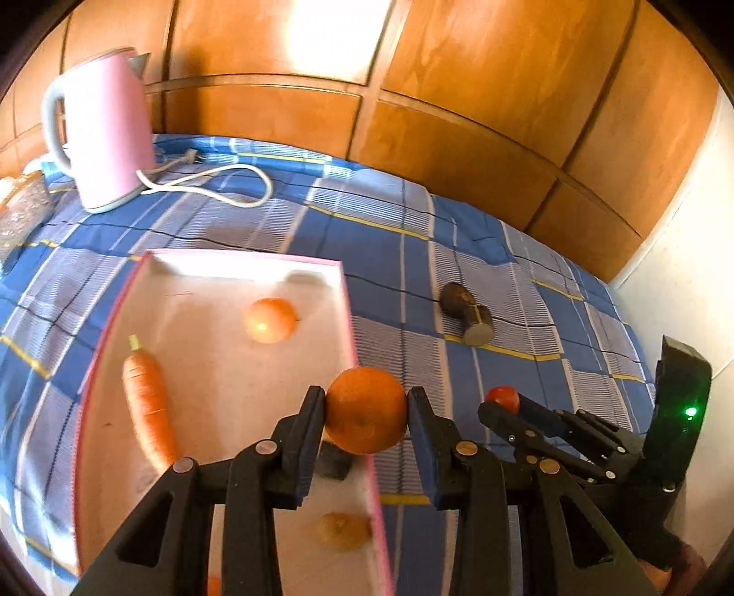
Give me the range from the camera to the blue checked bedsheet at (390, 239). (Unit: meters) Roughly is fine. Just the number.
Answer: 0.34
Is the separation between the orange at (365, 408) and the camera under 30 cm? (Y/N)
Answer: Y
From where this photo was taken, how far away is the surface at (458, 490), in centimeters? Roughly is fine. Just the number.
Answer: 6
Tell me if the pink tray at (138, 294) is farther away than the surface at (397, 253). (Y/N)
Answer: N
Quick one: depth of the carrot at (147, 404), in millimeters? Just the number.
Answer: 126
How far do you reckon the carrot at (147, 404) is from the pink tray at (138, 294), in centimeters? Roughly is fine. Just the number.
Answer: 11
